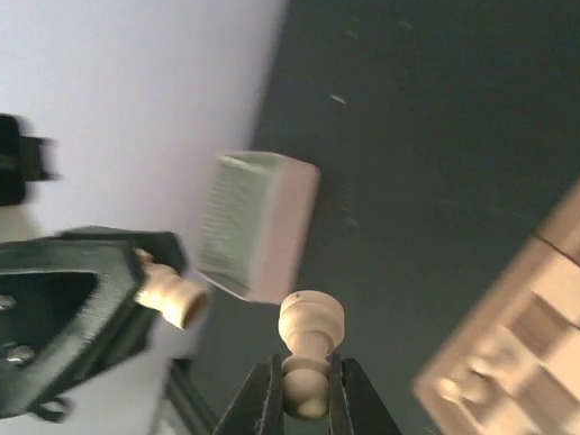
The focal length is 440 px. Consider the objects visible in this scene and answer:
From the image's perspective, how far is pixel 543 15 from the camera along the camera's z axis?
0.322m

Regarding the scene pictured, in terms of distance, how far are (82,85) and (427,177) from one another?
1.613ft

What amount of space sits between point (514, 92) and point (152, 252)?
0.294 metres

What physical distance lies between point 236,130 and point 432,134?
42.1cm

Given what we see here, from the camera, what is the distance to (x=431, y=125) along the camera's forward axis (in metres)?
0.390

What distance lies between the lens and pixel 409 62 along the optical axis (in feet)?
1.399

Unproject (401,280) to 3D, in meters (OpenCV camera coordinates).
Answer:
(0.098, 0.055, 0.382)

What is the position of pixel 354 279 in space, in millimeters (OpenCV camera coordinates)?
(63, 61, 431)

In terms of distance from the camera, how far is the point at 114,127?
2.112 ft

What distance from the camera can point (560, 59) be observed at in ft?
1.003

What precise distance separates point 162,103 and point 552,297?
1.928 ft

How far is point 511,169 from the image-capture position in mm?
319

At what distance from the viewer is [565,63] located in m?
0.302

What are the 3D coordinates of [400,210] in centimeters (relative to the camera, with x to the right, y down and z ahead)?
(10.0, -0.6, 39.9)

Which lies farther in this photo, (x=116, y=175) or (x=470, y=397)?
(x=116, y=175)

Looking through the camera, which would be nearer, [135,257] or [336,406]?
[336,406]

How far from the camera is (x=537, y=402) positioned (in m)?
0.251

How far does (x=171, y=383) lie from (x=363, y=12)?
624 mm

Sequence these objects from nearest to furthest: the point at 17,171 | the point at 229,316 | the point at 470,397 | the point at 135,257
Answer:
1. the point at 135,257
2. the point at 17,171
3. the point at 470,397
4. the point at 229,316

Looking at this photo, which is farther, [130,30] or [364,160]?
[130,30]

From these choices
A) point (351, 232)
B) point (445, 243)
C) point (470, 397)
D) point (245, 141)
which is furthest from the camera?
point (245, 141)

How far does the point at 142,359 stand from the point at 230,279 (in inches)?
10.12

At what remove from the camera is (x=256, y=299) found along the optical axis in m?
0.496
